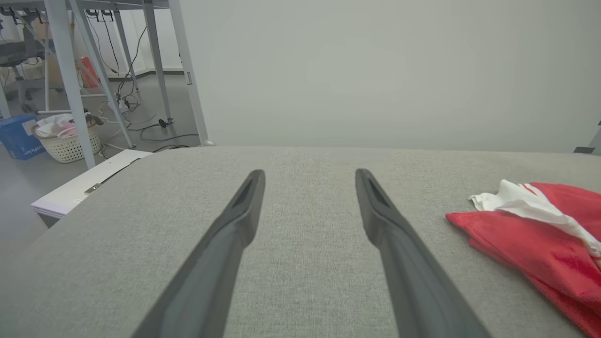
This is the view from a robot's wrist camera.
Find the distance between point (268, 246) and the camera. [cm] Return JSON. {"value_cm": 24.5}
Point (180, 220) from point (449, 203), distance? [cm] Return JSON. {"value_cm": 34.6}
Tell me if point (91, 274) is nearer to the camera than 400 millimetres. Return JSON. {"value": true}
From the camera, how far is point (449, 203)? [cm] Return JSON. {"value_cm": 29.8}
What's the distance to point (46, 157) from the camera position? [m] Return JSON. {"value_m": 1.137}
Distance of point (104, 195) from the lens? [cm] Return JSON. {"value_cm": 33.5}
